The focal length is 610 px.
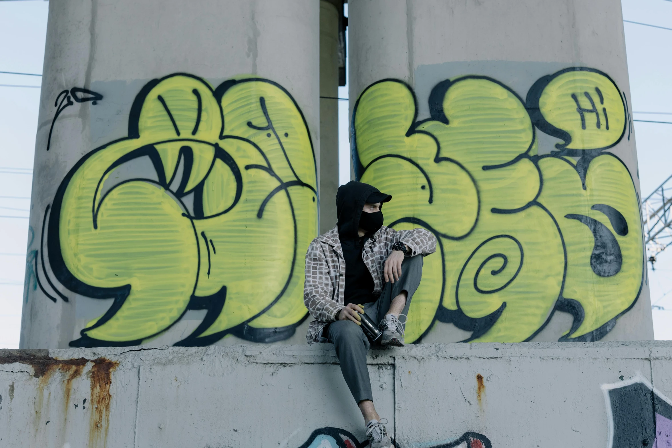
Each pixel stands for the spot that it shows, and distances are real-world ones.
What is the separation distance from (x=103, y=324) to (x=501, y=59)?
535cm

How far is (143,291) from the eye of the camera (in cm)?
643

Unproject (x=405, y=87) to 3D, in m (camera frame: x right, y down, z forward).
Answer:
(0.81, -1.60, 7.20)

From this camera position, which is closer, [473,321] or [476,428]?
[476,428]

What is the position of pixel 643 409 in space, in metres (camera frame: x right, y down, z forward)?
(1.87, 1.13, 3.72)

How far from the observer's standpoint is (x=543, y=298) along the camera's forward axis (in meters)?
6.58

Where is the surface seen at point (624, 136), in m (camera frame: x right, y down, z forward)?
(3.36, -1.02, 7.13)

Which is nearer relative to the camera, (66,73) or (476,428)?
(476,428)

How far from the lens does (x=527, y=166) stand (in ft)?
22.7

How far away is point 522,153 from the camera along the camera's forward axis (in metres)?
6.95

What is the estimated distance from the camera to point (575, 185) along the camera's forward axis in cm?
687

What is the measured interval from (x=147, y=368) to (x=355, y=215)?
1.69 meters

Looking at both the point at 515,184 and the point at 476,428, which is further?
the point at 515,184

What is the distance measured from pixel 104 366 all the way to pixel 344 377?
5.35 ft

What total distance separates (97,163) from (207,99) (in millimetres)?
1400

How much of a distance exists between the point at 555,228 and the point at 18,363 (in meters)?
5.35

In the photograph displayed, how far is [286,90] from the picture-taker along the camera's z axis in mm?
7004

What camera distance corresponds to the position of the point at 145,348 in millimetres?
4098

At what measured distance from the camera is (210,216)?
662 centimetres

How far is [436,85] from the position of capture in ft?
23.5

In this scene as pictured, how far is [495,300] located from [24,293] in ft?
16.9
